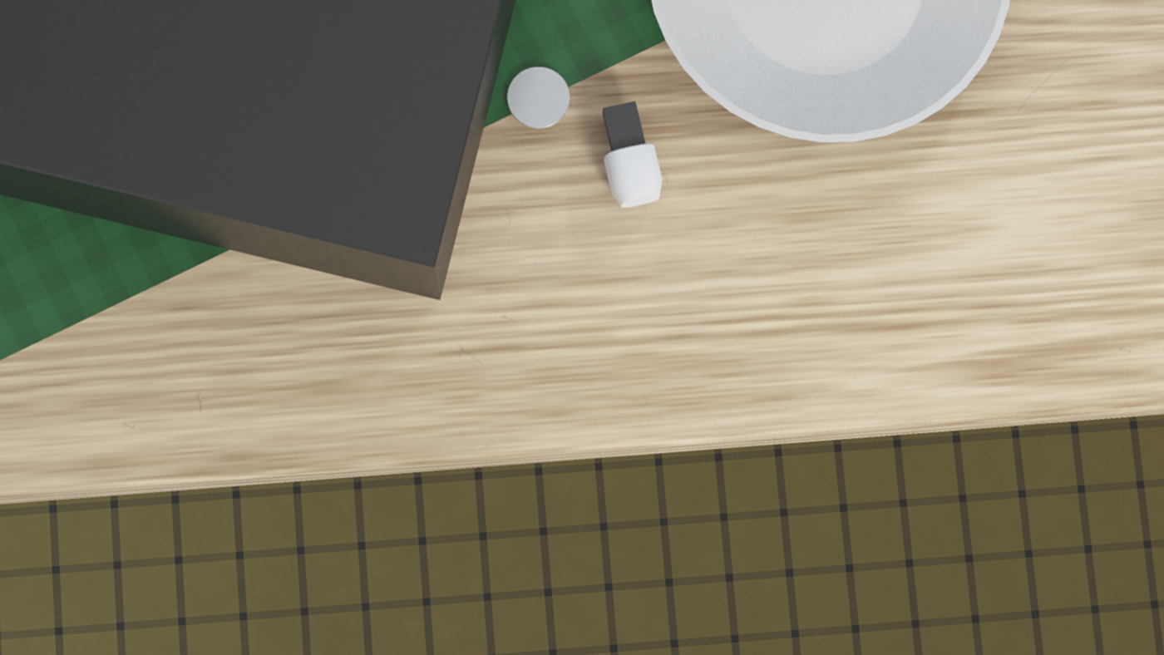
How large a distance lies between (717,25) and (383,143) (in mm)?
155

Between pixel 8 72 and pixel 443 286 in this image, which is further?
pixel 443 286

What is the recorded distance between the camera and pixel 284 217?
834 mm

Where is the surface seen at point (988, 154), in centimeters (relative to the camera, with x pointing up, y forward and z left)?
(6.8, 92.1, -16.0)

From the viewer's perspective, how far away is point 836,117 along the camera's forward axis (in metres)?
0.903

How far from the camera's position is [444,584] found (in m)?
1.590

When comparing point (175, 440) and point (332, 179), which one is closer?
point (332, 179)

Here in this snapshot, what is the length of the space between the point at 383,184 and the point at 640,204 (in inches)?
4.65

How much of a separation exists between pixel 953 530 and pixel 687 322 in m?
0.745

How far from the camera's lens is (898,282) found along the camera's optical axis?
0.912 meters

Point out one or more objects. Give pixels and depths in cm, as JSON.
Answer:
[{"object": "coin", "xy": [538, 97], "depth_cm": 91.6}]

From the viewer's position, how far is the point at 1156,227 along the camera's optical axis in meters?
0.918

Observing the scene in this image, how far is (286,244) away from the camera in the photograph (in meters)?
0.861

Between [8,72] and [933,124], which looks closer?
[8,72]

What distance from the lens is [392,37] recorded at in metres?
0.846

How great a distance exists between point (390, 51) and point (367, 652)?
0.806 metres

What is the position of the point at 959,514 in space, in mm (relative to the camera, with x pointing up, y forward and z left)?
(-128, 1608, -259)

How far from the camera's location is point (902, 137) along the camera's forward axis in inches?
36.24
